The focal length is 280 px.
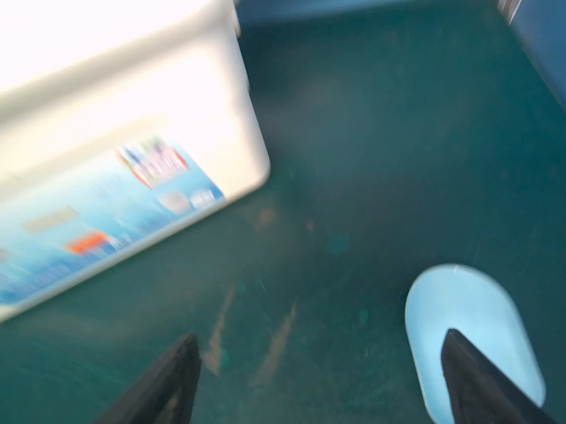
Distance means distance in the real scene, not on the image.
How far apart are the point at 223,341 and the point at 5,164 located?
16.5 cm

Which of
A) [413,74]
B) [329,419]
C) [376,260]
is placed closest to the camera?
[329,419]

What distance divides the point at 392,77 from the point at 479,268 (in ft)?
0.684

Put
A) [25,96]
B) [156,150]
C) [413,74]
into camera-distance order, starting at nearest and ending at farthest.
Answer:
[25,96] < [156,150] < [413,74]

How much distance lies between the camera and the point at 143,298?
0.849 ft

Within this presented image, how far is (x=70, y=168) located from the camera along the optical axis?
6.35 inches

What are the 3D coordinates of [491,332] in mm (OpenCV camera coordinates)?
(141, 75, 180)

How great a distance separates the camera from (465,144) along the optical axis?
0.811 ft

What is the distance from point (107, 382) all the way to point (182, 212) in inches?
5.10

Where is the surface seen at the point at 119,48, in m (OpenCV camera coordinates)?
(-0.064, -0.061, 0.114)

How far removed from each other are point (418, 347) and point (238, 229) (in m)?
0.168

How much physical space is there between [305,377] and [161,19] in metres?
0.216

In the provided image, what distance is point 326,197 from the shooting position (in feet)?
0.845

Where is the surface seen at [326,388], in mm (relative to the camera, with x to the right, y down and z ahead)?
(32, 113, 203)

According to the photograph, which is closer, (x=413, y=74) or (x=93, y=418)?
(x=93, y=418)

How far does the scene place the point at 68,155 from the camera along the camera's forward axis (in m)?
0.153

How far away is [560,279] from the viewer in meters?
0.191

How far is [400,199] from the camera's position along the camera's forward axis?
24.1 centimetres

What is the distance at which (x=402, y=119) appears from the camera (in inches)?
10.72

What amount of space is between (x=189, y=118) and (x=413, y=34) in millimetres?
307

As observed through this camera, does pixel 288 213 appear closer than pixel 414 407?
No

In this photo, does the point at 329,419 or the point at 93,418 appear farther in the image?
the point at 93,418

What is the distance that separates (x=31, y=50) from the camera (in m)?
0.114
